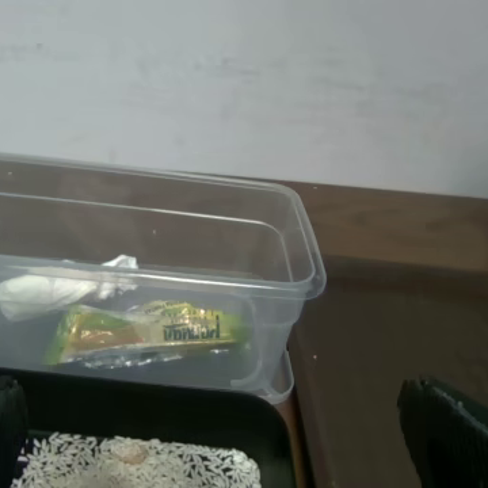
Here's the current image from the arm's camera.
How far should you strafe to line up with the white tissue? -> left by 4.0 inches
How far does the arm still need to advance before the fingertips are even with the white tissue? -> 5.5 inches
